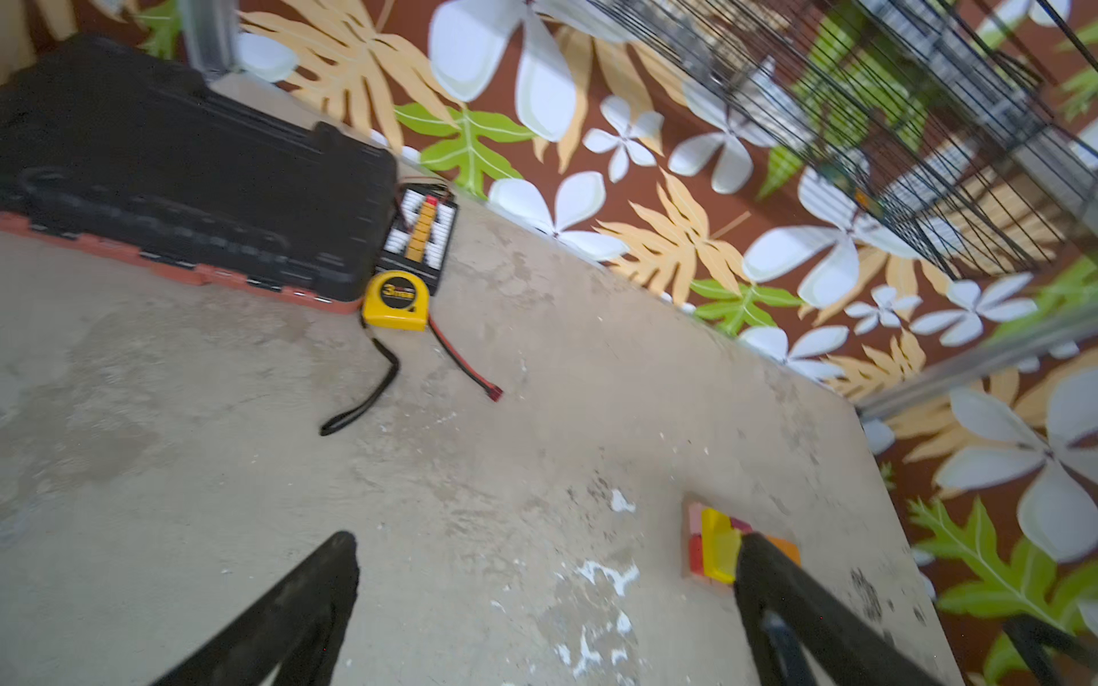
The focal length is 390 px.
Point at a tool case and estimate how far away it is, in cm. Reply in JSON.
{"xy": [146, 172], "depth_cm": 29.1}
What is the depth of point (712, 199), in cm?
53.9
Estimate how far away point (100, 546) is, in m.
0.23
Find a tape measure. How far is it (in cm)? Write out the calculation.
Location: (394, 306)
Edge pixels: (393, 328), (399, 270)
Size in pixels = sqrt((399 - 393)**2 + (328 - 270)**2) = 58 px
Physical size ~ 5.6 cm
Depth = focal length * physical size / size in pixels = 390 * 5.6 / 58 = 37.7 cm
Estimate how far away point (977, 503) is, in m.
0.61
